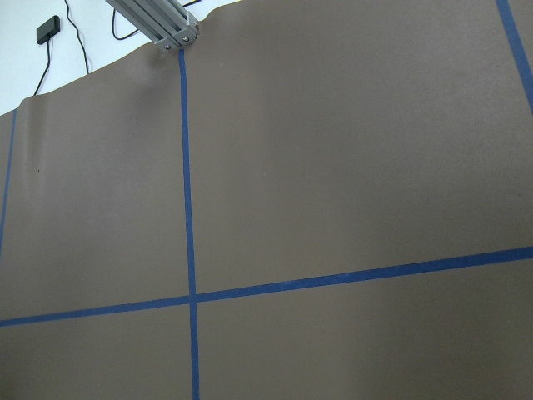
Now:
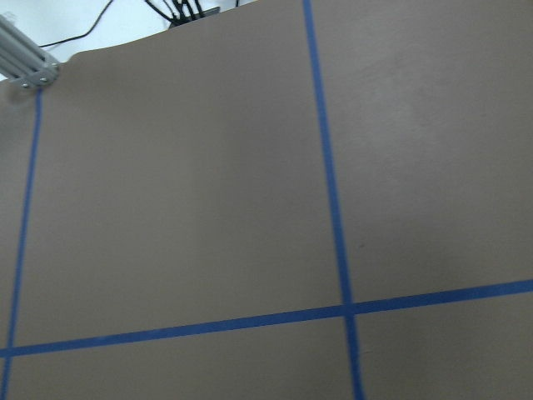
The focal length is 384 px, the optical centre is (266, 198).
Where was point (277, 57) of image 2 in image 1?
out of view
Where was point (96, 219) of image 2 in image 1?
[260, 168]
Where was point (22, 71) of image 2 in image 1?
[166, 31]
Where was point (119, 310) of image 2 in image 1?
[300, 254]
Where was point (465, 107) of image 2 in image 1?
out of view
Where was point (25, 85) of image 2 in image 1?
[167, 47]
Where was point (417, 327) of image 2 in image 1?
out of view
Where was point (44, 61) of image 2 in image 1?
[186, 19]
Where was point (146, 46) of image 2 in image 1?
out of view
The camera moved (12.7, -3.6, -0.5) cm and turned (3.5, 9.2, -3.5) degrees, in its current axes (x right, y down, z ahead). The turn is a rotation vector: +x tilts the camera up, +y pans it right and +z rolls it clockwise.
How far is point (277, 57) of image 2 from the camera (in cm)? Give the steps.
In image 1: out of view, so can't triangulate
Estimated depth ≈ 47.0 cm
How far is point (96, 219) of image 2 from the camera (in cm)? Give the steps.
In image 1: (260, 168)
Lens distortion: small
Corrected for the turn = (260, 168) rotated by (-3.5, -9.2, 3.5) degrees = (199, 189)
Shift in x = 199 − 96 = 103 px
Pixels from centre = 199 − 266 = -67 px
Depth = (focal length × move right − pixels from centre × move ahead) ÷ shift = (384 × 12.7 − (-67) × (-0.5)) ÷ 103 = (4876.8 − 33.5) ÷ 103 = 4843.3 ÷ 103 = 47.0 cm
